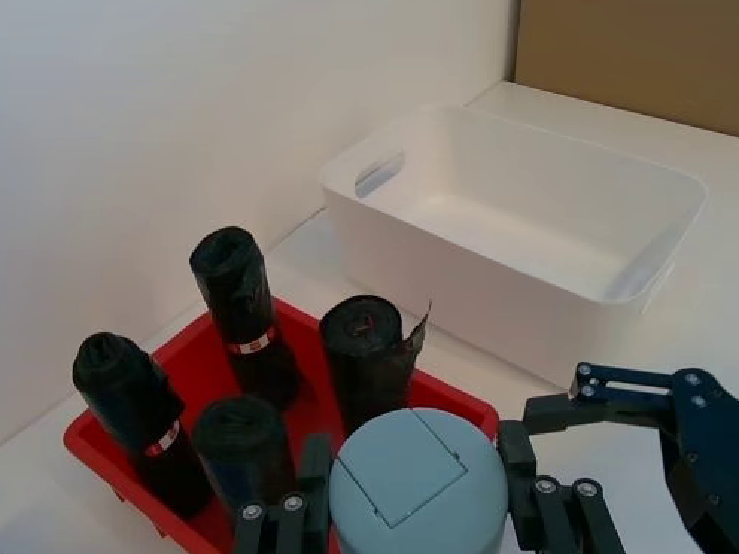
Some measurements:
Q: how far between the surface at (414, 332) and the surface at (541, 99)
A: 671 millimetres
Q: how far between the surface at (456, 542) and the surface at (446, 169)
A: 537 millimetres
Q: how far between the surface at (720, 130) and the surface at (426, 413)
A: 777 millimetres
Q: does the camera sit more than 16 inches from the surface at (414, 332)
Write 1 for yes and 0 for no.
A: 0
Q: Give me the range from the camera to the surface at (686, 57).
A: 743 millimetres
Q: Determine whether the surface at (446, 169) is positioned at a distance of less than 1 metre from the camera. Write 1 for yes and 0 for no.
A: 1
